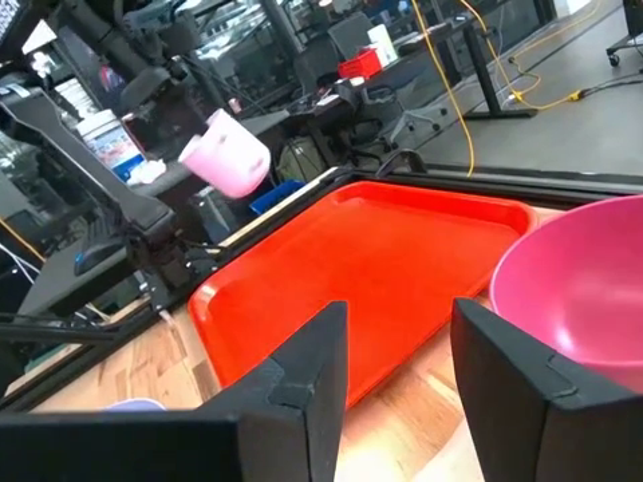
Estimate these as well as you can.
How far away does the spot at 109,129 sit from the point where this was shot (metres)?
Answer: About 1.348 metres.
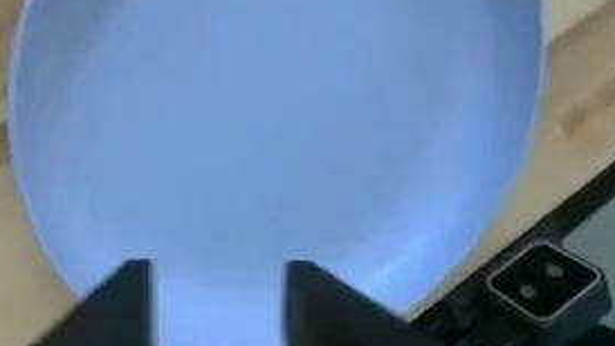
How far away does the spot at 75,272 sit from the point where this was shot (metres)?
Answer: About 0.301 metres.
